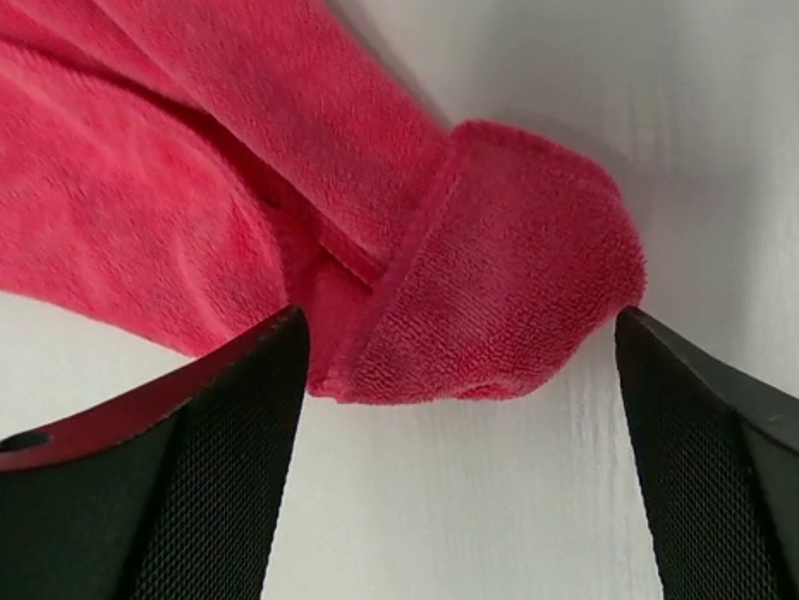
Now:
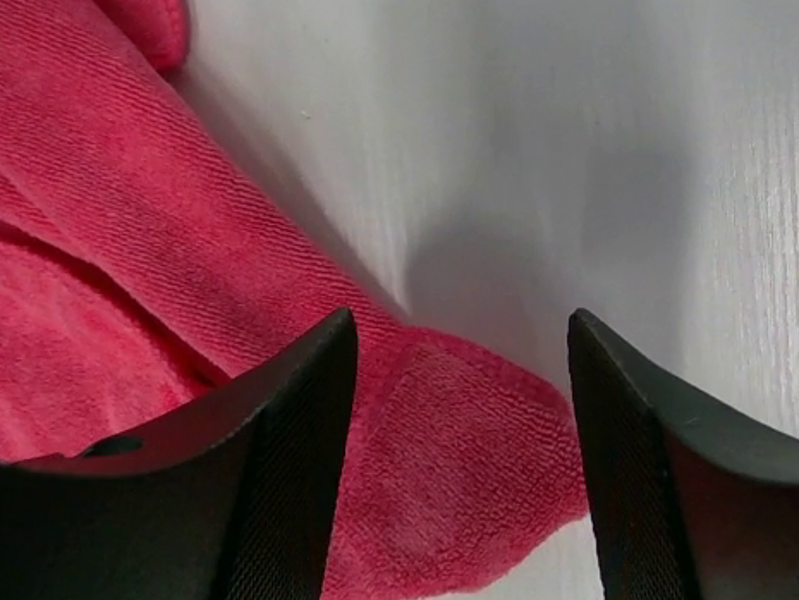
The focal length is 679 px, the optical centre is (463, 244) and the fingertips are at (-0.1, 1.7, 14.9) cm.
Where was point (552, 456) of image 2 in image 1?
[602, 231]
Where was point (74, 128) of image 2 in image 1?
out of view
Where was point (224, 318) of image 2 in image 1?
[291, 130]
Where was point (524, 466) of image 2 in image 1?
[575, 244]
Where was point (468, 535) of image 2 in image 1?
[519, 315]
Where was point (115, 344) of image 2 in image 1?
[187, 179]
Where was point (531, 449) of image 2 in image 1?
[582, 226]
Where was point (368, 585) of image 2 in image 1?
[422, 375]
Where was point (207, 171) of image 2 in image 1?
out of view
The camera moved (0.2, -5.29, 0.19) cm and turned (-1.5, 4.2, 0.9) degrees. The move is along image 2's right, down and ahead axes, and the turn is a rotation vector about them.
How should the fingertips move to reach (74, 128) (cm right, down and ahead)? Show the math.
Match in image 1: out of view, so can't triangulate
Depth by eye ≈ 17.0 cm
Right of the camera = (x - centre x) × depth / focal length = (74 - 463) × 17.0 / 679 = -9.7 cm
Down from the camera = (y - centre y) × depth / focal length = (128 - 244) × 17.0 / 679 = -2.9 cm
Offset = (right, down, depth) - fingertips = (-9.7, -2.9, 17.0) - (-0.1, 1.7, 14.9) = (-9.6, -4.6, 2.1) cm
Would the fingertips close on that exact spot? no
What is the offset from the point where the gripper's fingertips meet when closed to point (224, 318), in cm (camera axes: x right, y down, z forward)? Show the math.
Match in image 1: (291, 130)
Lens distortion: small
Corrected for the turn = (291, 130) rotated by (1.5, -4.2, -0.9) degrees = (234, 112)
Parallax in y = 112 - 318 = -206 px
Pixels from centre = 112 - 244 = -132 px
Depth = (focal length × move down - pixels from centre × move ahead) / parallax = (679 × (-5.29) - (-132) × 0.19) / (-206) = (-3591.91 - (-25.08)) / (-206) = -3566.83 / (-206) = 17.3 cm
Right of the camera = (x - centre x) × depth / focal length = (224 - 463) × 17.3 / 679 = -6.1 cm
Down from the camera = (y - centre y) × depth / focal length = (318 - 244) × 17.3 / 679 = 1.9 cm
Offset = (right, down, depth) - fingertips = (-6.1, 1.9, 17.3) - (-0.1, 1.7, 14.9) = (-6.0, 0.2, 2.4) cm
Would the fingertips close on that exact spot? no
